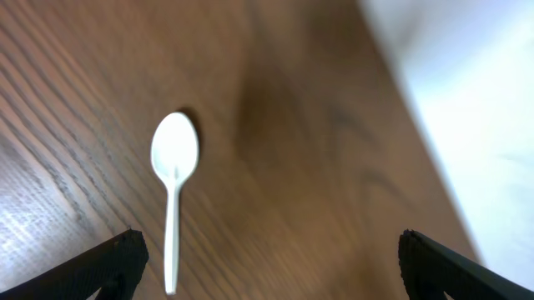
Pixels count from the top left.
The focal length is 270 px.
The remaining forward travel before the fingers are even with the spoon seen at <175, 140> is 14 cm.
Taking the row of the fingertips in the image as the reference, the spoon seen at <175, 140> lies above it.
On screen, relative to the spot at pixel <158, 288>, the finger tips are higher.
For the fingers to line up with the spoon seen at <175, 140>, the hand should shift 8 cm left.
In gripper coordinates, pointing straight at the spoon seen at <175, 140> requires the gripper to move down.
